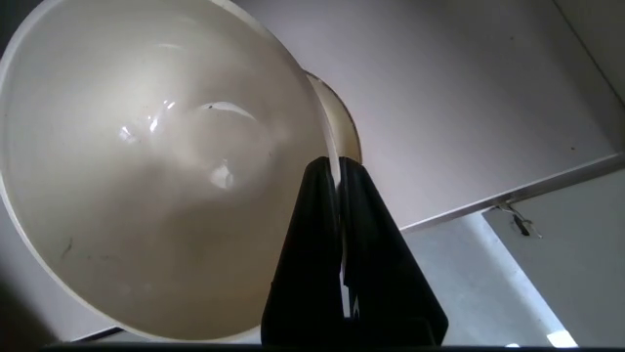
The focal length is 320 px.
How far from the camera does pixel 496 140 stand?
186mm

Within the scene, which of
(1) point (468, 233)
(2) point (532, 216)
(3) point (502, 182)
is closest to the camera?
(3) point (502, 182)

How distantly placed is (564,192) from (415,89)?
0.150m

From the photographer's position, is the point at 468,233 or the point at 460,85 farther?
the point at 468,233

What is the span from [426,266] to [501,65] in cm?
46.7

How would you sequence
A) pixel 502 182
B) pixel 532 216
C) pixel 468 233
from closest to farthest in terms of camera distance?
1. pixel 502 182
2. pixel 532 216
3. pixel 468 233

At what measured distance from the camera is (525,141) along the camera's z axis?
184 millimetres

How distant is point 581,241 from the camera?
0.854 ft

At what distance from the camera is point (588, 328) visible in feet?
1.160

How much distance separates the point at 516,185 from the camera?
0.186 meters

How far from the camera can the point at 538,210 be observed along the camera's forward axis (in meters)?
0.299

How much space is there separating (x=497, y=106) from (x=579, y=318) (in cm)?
32.6

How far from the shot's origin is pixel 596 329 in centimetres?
33.5

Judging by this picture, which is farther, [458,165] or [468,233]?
[468,233]

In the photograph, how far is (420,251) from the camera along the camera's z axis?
59.2cm

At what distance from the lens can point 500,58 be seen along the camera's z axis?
0.634 feet

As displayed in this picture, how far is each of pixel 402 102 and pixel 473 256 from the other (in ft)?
1.548

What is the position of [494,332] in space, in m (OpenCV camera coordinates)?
(0.312, 0.267, 0.538)

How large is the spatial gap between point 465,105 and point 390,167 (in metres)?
0.058

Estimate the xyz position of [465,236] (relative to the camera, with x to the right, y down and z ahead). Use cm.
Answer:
(28.0, 11.0, 57.6)

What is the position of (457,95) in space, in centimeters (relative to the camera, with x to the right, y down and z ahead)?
(8.9, -4.8, 19.3)

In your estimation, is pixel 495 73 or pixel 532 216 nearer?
pixel 495 73

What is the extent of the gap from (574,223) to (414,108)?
17.7 centimetres
